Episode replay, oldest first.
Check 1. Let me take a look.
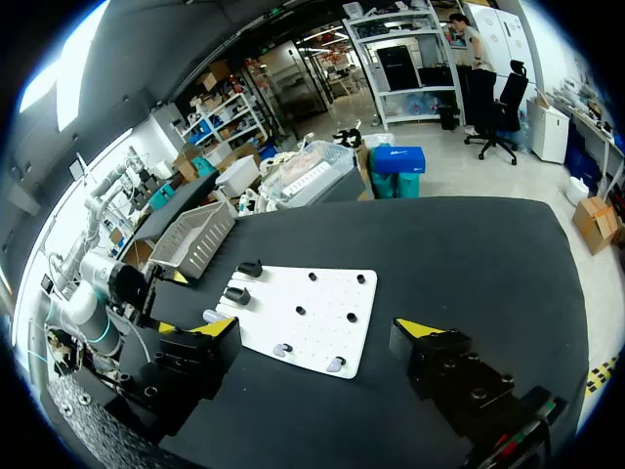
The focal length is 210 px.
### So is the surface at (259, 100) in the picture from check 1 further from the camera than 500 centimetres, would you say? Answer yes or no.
no

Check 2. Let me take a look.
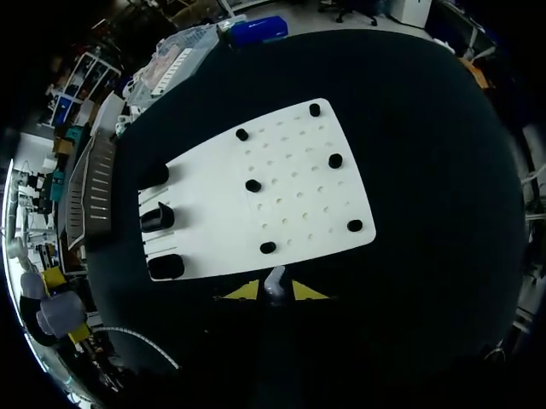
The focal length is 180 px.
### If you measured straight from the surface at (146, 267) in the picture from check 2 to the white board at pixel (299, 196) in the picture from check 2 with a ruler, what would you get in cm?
around 26 centimetres

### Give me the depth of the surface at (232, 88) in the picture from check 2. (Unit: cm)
around 20 centimetres

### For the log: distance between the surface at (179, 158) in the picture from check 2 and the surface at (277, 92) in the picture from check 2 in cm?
around 15 centimetres

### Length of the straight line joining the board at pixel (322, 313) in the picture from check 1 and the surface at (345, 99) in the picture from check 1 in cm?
around 610 centimetres

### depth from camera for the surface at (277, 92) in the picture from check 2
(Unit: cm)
around 18 centimetres

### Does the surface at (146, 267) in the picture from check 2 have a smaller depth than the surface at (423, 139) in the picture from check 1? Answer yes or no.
yes

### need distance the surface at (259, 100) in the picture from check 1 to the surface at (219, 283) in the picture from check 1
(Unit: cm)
around 327 centimetres

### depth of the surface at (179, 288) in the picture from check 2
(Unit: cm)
around 20 centimetres

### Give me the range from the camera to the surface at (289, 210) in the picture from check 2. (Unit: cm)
around 16 centimetres

